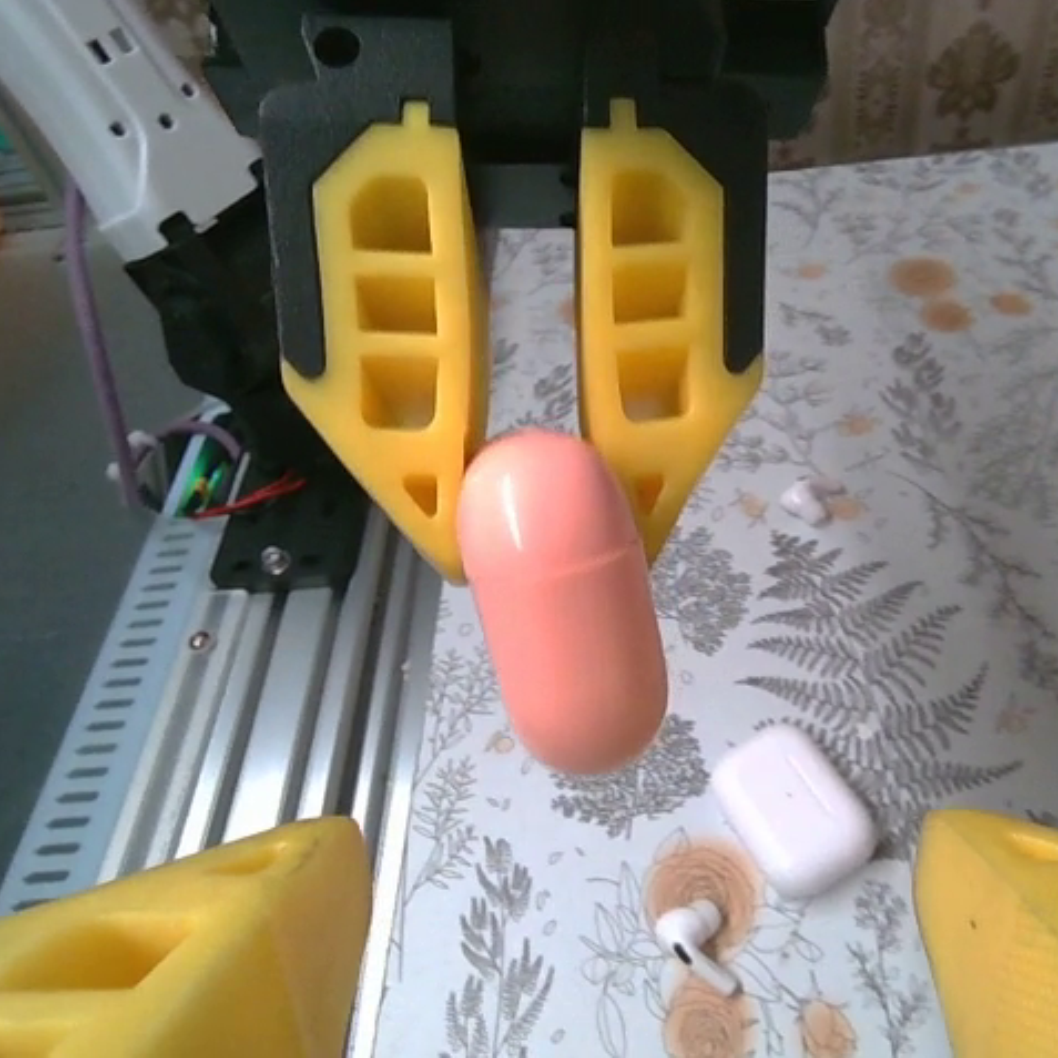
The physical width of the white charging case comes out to 4.2 cm.
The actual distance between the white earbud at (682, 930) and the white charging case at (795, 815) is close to 5.6 cm.
